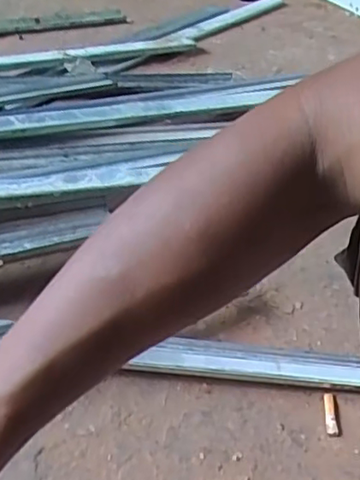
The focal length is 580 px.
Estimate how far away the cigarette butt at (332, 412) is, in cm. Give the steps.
Endpoints: (327, 393), (334, 436)
True size: about 4.6 cm
Size in the image = sqrt((334 - 327)^2 + (436 - 393)^2) = 44 px
Distance = focal length * true size / size in the image = 580 * 4.6 / 44 = 60.6 cm
